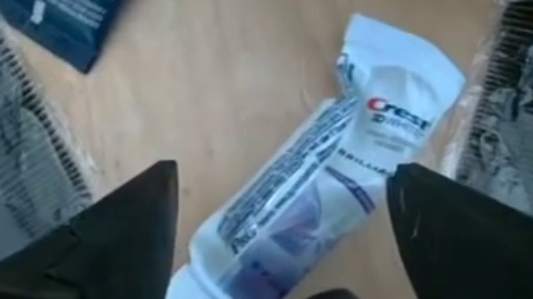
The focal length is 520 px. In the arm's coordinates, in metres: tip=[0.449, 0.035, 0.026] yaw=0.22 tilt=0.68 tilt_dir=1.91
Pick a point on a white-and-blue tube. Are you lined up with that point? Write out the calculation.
White-and-blue tube: pixel (312, 182)
Where the gripper would land if it went straight down: (284, 188)
Error right in the picture: about 0.006 m
Error up in the picture: about 0.001 m
Picture right, in the arm's axes = (cos(yaw), sin(yaw)) = (cos(0.22), sin(0.22)) = (0.976, 0.218)
Picture up, in the arm's axes = (-sin(yaw), cos(yaw)) = (-0.218, 0.976)
Move = error right * picture right + error up * picture up = 0.006 * (0.976, 0.218) + 0.001 * (-0.218, 0.976) = (0.006, 0.002) m
Target = tip + move = (0.449, 0.035) + (0.006, 0.002) = (0.455, 0.037) m
Distance to move = sqrt(0.006^2 + 0.002^2) = 0.006 m
Lined up (within 0.02 m)? 0.006 < 0.02, so yes
